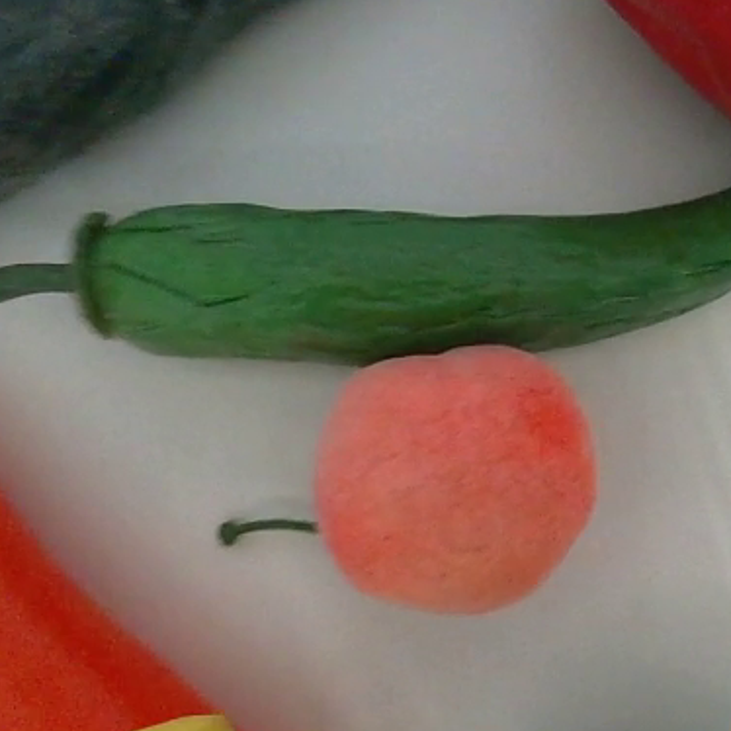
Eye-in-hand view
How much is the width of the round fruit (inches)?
approx. 1.7 inches
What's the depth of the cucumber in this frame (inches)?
approx. 4.9 inches
